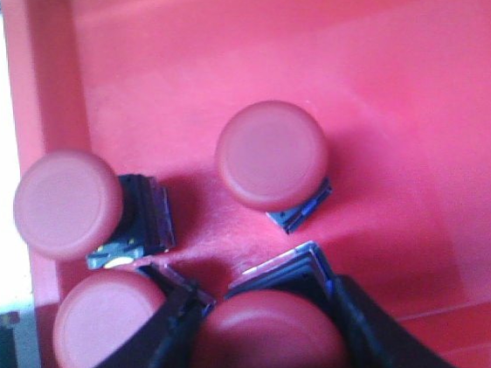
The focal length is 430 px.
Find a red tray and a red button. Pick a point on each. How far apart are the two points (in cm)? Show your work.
Red tray: at (422, 86), depth ≈ 21.8 cm
Red button: at (271, 149), depth ≈ 14.0 cm
Difference across the image ≈ 8.7 cm
Depth difference = 21.8 − 14.0 = 7.8 cm
Total distance = √(difference across the image² + depth difference²) = √(8.7² + 7.8²) = 11.7 cm
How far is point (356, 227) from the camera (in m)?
0.209
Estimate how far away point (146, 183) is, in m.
0.191
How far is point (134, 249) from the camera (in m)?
0.178
